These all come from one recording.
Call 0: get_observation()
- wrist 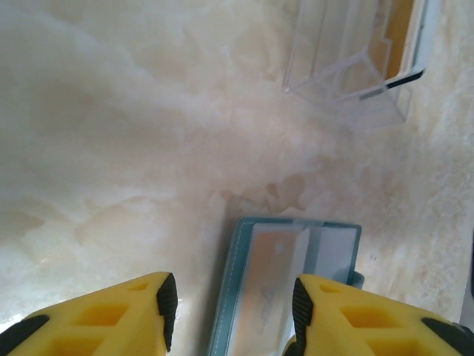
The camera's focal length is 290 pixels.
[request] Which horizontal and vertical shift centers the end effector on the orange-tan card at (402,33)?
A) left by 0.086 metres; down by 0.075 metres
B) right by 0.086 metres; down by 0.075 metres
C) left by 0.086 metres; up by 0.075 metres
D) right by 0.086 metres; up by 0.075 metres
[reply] D
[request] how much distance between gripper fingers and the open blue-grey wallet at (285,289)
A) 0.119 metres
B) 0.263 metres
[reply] A
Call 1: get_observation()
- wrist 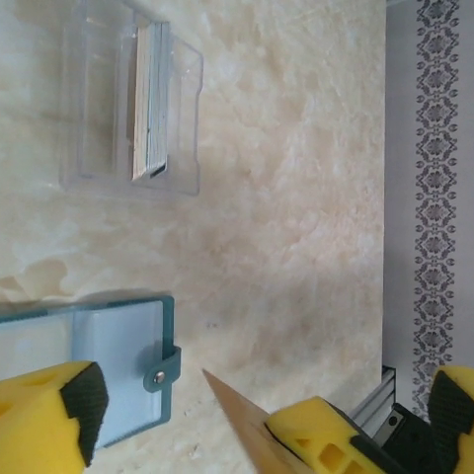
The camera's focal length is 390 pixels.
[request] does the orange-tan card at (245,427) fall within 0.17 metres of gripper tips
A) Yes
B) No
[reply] A
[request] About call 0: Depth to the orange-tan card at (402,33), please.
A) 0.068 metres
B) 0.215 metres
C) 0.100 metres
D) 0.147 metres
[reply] D
